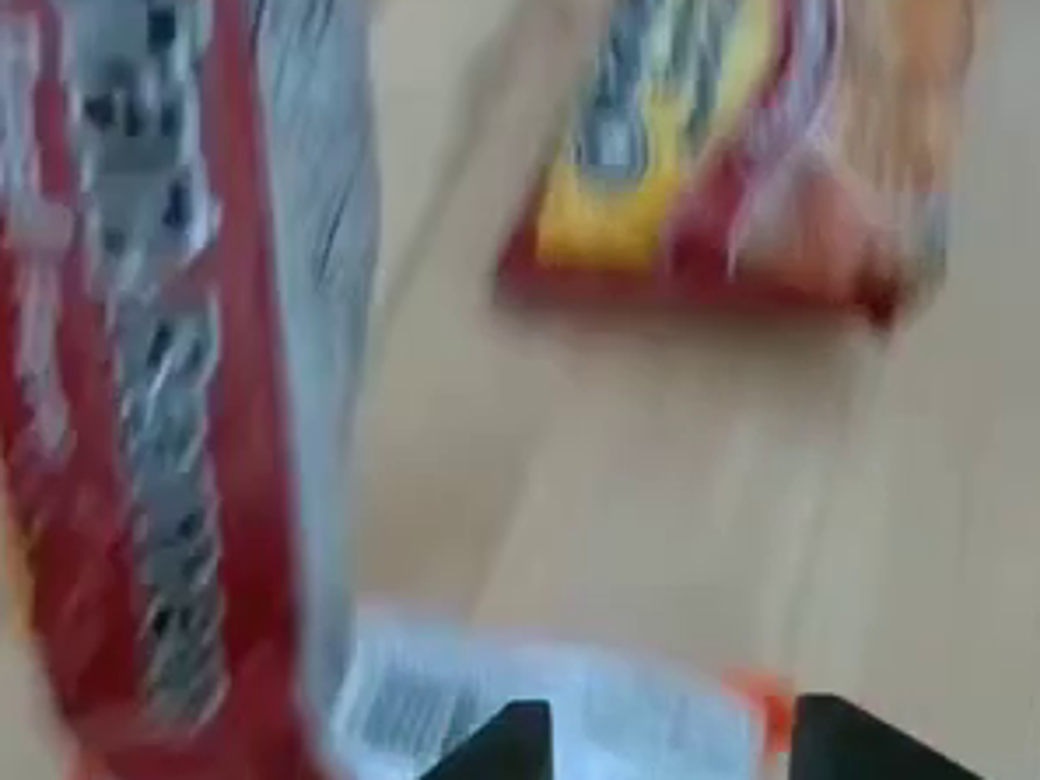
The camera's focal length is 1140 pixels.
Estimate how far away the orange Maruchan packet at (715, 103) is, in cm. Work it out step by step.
True span ≈ 9.7 cm
Edge pixels: (583, 95), (954, 120)
Apparent span = √((954 - 583)² + (120 - 95)²) = 372 px
Distance = focal length · true span / apparent span = 1140 · 9.7 / 372 = 29.7 cm
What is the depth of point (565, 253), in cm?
29.7
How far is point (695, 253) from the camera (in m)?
0.292
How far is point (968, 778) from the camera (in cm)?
8.6
